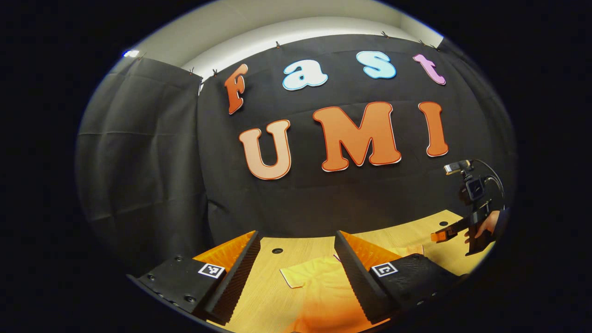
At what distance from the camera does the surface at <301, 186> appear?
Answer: About 0.727 m.
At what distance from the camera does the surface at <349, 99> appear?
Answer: About 0.617 m.
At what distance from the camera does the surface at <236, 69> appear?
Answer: About 0.839 m.
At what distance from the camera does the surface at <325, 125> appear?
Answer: About 0.663 m.
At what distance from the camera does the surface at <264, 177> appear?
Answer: About 0.778 m.
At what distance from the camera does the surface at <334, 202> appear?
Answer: About 0.692 m.
